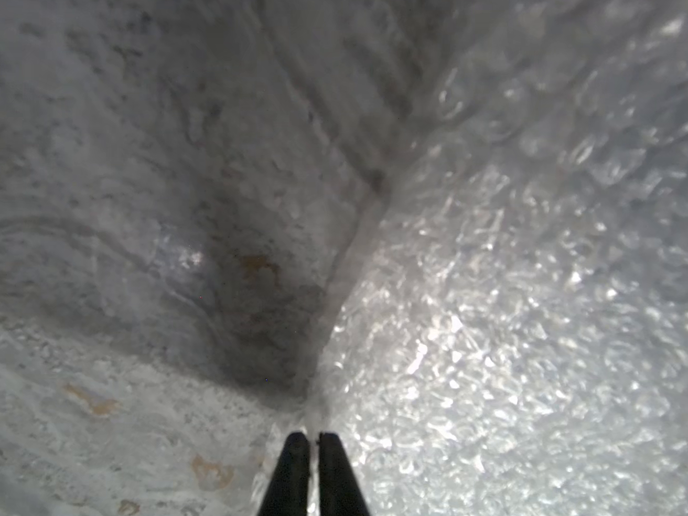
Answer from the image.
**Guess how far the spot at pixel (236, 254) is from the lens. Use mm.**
Around 80 mm

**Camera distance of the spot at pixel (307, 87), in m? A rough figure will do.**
Around 0.07 m

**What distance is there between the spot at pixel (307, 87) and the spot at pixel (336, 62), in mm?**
Around 7 mm

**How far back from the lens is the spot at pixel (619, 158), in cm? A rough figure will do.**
Around 8 cm

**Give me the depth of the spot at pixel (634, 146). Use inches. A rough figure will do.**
Around 3 in

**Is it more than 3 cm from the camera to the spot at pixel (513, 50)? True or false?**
True

